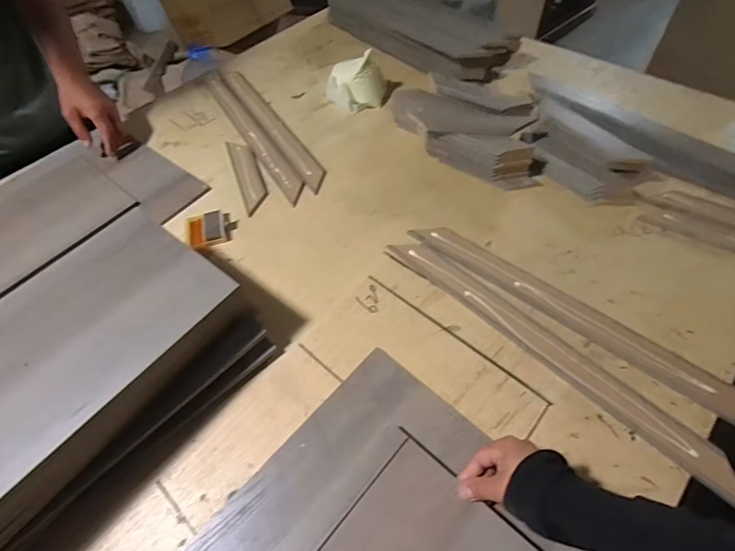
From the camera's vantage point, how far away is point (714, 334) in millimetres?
555

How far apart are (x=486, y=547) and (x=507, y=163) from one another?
0.568 meters

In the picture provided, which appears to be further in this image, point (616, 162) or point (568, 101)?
point (568, 101)

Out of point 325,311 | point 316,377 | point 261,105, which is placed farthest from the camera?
point 261,105

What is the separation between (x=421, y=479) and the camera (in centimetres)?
44.9

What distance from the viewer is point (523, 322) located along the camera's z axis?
57.6 centimetres

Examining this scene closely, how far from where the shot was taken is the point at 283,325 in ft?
1.928

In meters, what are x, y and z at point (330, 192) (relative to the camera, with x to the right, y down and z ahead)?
(-0.068, -0.154, 0.749)

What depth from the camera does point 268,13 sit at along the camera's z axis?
1875 millimetres

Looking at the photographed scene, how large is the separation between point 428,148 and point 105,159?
25.69 inches

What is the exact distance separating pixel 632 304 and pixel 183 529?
2.128 ft

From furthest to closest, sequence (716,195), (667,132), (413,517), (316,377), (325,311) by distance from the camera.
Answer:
(667,132), (716,195), (325,311), (316,377), (413,517)

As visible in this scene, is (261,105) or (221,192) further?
(261,105)

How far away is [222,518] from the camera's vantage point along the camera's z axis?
0.464 meters

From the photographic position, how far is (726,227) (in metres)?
0.631

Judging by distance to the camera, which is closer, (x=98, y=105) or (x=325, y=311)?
(x=325, y=311)

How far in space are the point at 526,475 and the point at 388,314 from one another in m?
0.283

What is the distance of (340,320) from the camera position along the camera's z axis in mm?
601

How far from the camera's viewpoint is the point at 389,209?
720 mm

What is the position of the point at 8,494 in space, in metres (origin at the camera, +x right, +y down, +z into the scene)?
(-0.350, 0.214, 0.395)

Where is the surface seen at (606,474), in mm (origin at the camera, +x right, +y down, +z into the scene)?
(274, 229, 466)

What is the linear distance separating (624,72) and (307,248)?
79.8cm

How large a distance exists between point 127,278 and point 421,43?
763mm
